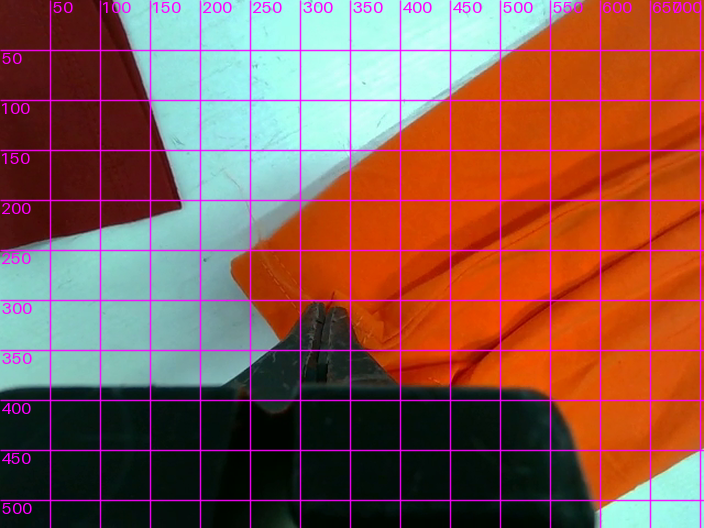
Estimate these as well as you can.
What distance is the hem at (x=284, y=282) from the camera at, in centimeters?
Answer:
18.1 centimeters
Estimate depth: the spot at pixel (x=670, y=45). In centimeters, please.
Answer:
17.4 centimeters
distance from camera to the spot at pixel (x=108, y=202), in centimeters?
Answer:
18.7 centimeters
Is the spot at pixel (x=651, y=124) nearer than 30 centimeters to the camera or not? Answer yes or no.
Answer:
yes
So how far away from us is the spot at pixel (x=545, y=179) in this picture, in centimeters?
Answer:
18.5 centimeters
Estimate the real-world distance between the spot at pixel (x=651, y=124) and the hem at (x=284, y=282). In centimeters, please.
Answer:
16.9 centimeters
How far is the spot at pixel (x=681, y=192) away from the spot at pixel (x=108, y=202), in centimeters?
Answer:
25.1 centimeters
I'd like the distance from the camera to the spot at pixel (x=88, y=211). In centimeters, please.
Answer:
18.7 centimeters
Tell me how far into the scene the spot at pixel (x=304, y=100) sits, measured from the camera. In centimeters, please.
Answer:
18.1 centimeters
